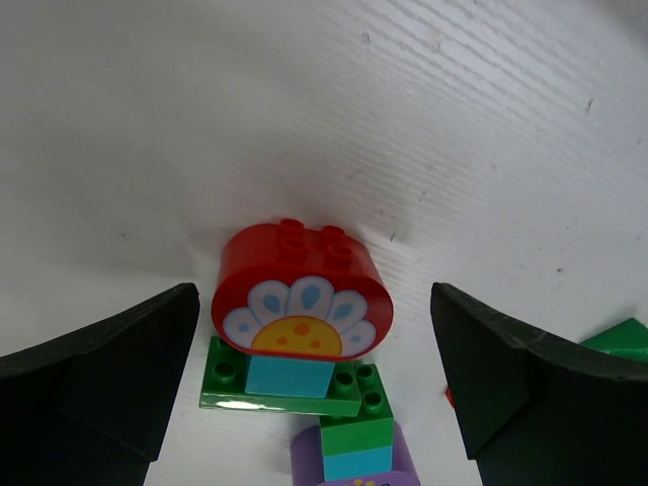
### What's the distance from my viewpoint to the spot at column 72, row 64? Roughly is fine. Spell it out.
twelve centimetres

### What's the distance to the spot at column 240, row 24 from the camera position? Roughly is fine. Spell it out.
twelve centimetres

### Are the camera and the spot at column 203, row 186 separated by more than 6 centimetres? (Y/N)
Y

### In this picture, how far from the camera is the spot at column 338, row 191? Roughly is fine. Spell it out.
fifteen centimetres

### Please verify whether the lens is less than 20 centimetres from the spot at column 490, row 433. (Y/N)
Y

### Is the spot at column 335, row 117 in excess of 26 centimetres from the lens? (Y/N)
N

